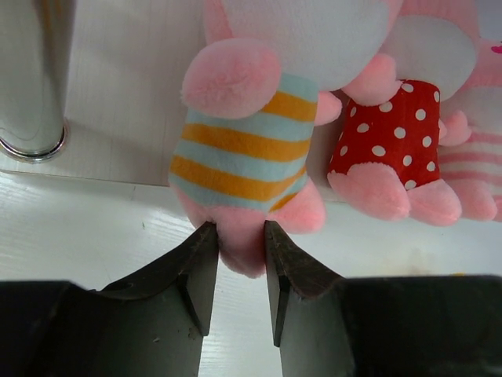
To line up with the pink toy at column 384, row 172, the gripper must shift right.
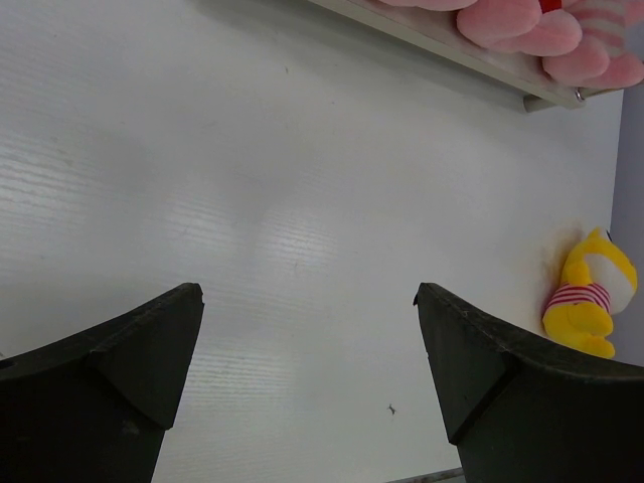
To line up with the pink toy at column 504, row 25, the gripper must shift right.
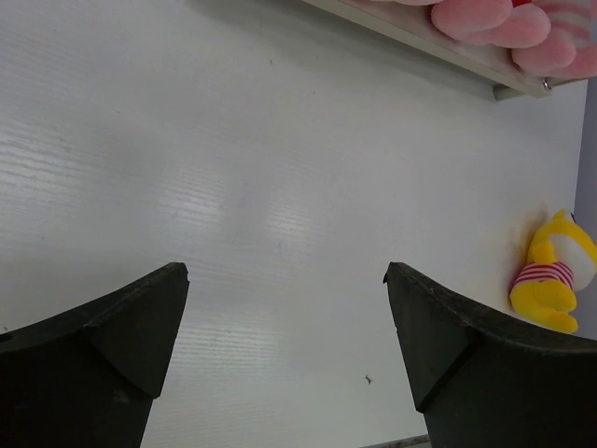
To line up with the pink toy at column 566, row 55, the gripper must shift right.
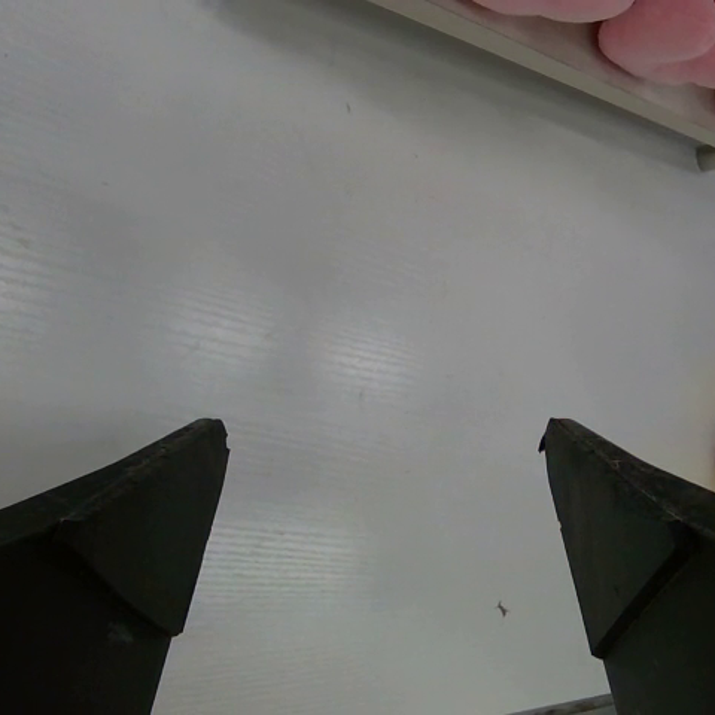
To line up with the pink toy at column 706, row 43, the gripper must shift right.
